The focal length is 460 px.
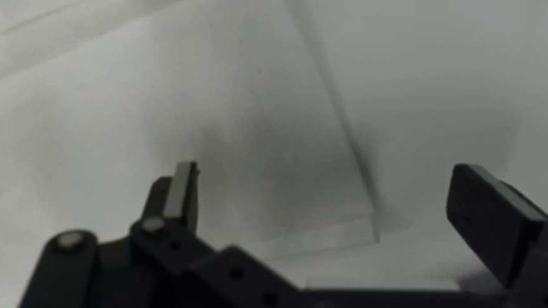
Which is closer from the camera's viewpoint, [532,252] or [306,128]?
[532,252]

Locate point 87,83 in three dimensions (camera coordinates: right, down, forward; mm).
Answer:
(-85, -32, 202)

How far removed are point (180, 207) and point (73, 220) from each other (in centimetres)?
15.0

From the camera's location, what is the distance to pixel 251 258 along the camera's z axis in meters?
0.097

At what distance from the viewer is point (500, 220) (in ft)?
0.459

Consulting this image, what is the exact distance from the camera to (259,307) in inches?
3.32

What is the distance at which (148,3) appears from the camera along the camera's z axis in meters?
0.179

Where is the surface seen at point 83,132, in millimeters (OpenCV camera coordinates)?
(-92, -10, 216)

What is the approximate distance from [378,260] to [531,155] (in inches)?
3.31

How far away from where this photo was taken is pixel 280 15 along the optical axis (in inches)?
6.97

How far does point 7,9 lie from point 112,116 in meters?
0.064

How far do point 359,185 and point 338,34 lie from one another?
0.236 ft

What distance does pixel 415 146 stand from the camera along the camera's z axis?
0.201 metres

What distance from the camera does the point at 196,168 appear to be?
5.90 inches

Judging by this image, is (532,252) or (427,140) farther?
(427,140)

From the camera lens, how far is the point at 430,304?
0.321 ft

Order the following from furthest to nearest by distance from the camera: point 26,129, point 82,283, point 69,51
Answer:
point 26,129
point 69,51
point 82,283

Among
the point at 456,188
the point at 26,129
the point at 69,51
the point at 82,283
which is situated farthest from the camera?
the point at 26,129

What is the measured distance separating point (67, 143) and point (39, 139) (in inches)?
0.58

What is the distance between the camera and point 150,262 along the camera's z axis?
0.345 ft

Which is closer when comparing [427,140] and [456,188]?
[456,188]

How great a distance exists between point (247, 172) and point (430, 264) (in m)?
0.100

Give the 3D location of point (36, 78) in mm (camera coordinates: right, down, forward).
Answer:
(-110, -35, 203)
